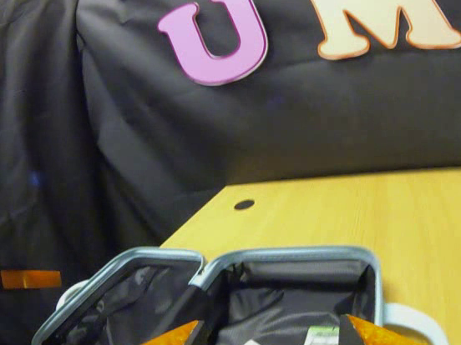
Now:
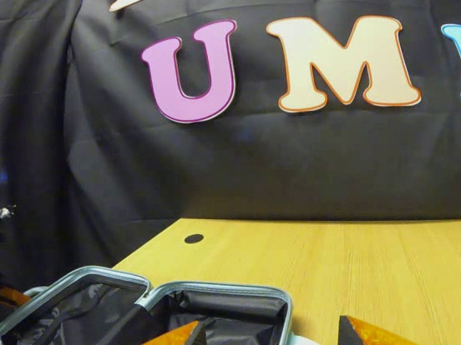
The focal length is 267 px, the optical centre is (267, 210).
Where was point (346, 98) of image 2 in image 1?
[388, 42]
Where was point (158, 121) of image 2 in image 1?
[188, 88]
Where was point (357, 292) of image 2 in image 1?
[437, 247]
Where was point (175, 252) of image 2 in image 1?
[226, 222]
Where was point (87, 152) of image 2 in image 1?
[117, 132]
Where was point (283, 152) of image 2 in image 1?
[331, 103]
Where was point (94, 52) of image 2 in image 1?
[105, 34]
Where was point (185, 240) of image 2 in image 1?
[235, 207]
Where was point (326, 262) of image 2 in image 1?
[397, 216]
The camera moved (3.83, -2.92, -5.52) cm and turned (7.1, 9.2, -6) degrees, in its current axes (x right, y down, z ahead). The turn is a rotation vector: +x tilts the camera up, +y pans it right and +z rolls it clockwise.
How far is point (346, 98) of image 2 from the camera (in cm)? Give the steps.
In image 1: (388, 42)
Lens distortion: too large to triangulate
Depth ≈ 57.6 cm
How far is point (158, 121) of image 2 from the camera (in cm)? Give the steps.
In image 1: (188, 88)
Lens distortion: too large to triangulate
Depth ≈ 66.9 cm
